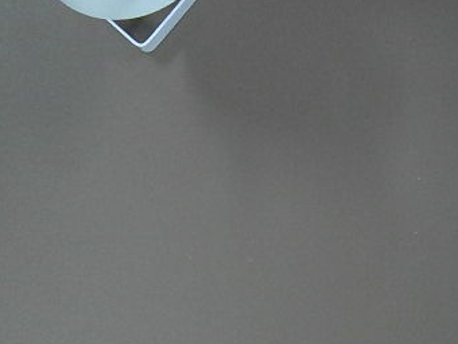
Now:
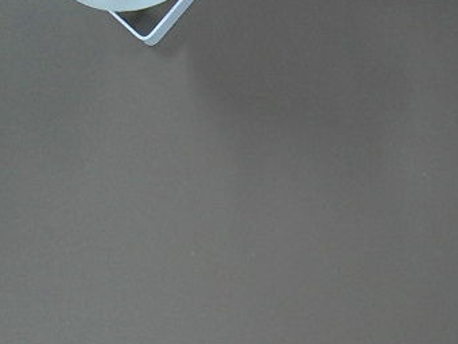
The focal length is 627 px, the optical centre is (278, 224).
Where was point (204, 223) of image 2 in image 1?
[201, 228]
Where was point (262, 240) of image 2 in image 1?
[258, 245]
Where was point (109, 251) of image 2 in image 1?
[107, 256]
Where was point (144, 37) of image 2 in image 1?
[141, 44]
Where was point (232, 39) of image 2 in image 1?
[228, 46]
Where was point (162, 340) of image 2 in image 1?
out of view
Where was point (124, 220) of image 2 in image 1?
[122, 225]
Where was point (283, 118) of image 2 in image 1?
[279, 123]
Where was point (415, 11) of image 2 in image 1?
[409, 17]
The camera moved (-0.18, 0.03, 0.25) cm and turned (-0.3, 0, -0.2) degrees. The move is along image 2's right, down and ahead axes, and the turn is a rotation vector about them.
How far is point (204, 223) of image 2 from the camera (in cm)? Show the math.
Same point in image 1: (201, 228)
Lens distortion: small
Without the rotation = (201, 228) rotated by (0.3, 0, 0.2) degrees = (201, 224)
Shift in x = 201 - 204 = -3 px, too small to triangulate
Depth ~ 33.3 cm
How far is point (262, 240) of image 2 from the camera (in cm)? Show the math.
Same point in image 1: (258, 245)
Lens distortion: small
Without the rotation = (258, 245) rotated by (0.3, 0, 0.2) degrees = (258, 242)
Shift in x = 258 - 262 = -4 px, too small to triangulate
Depth ~ 33.2 cm
